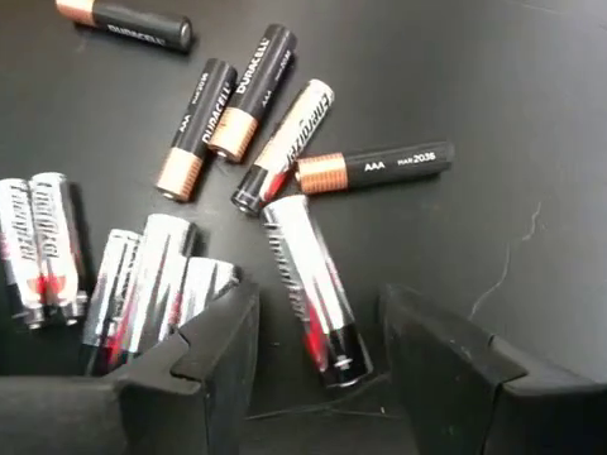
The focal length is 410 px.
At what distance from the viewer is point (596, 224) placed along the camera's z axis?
4.72 inches

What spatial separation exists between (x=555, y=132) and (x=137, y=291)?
13.0 cm

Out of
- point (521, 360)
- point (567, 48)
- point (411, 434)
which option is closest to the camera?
point (521, 360)

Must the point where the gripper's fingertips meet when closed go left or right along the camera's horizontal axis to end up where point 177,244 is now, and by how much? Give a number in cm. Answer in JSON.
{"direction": "left", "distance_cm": 3.9}

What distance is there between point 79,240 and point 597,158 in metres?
0.155

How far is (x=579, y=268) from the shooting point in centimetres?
11.8

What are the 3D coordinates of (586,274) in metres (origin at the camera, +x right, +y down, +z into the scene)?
(0.079, 0.013, 0.117)

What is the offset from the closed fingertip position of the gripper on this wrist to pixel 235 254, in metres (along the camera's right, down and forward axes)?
(-0.024, -0.013, 0.009)

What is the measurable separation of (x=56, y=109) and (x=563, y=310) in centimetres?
16.3

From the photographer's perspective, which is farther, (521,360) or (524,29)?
(524,29)

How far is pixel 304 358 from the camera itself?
0.113 metres

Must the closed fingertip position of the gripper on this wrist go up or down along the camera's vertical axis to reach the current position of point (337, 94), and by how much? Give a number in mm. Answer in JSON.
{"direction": "up", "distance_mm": 62}

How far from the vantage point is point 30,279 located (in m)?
0.112

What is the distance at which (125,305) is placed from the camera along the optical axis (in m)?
0.108

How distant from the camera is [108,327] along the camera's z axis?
4.26 inches

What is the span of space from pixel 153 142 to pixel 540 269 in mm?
120

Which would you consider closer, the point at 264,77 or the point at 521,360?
the point at 521,360

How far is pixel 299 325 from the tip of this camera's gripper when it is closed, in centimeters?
1.0

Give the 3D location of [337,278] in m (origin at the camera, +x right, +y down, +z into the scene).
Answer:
(0.009, 0.014, 0.113)

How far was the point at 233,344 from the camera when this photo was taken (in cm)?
7.1

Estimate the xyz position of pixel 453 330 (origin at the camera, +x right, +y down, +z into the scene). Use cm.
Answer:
(2.8, 1.9, 7.7)

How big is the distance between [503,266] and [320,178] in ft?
0.188

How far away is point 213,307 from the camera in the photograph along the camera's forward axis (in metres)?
0.084

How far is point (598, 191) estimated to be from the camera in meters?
0.122

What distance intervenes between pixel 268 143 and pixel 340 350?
61 mm

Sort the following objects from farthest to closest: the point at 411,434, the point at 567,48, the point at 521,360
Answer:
the point at 567,48
the point at 411,434
the point at 521,360
